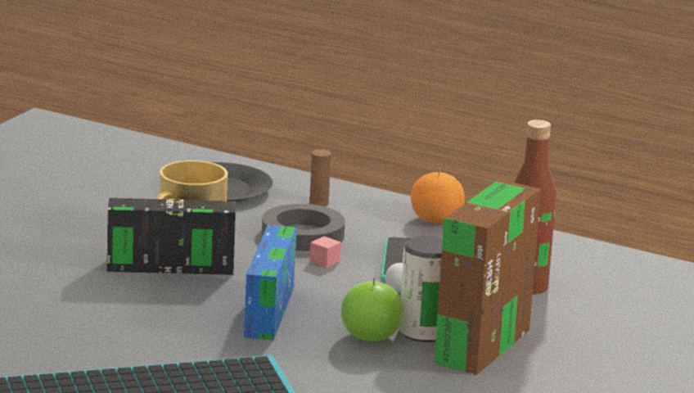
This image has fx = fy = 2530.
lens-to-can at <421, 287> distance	319 cm
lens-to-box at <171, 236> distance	336 cm
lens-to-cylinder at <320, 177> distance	361 cm
